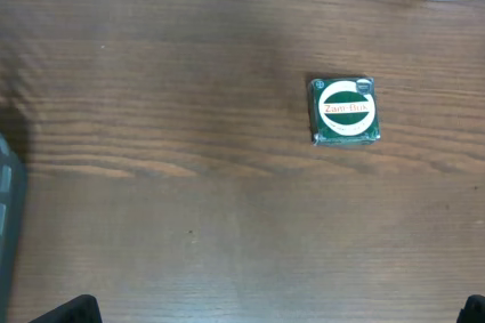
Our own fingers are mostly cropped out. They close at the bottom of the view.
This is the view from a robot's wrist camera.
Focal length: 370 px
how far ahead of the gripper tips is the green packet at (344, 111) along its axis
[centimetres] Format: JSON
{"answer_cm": 28.6}
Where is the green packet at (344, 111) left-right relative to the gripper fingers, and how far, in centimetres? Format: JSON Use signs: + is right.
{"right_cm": 6.5}
